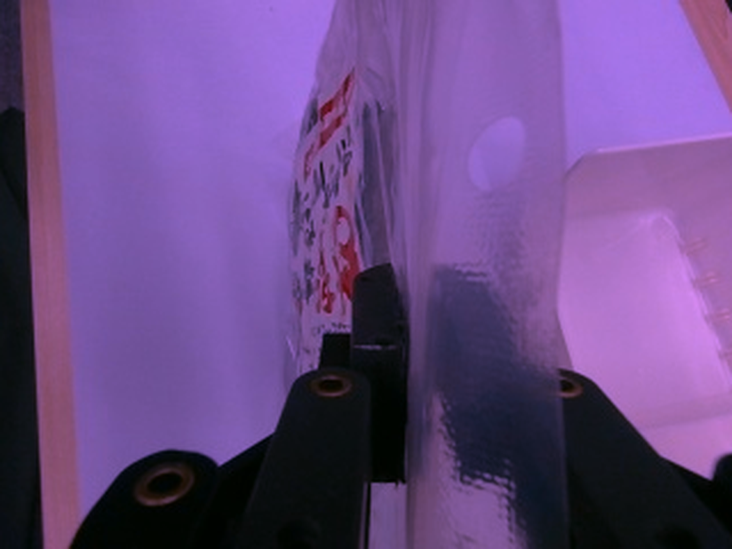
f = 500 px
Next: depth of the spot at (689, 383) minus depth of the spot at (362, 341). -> 22.9 centimetres
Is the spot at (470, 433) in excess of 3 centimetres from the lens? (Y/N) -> Y
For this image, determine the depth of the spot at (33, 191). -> 32.1 centimetres
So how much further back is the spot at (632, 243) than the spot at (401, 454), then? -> 25.6 centimetres
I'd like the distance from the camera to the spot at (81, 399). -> 28.5 centimetres
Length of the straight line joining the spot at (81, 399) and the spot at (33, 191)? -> 14.0 centimetres
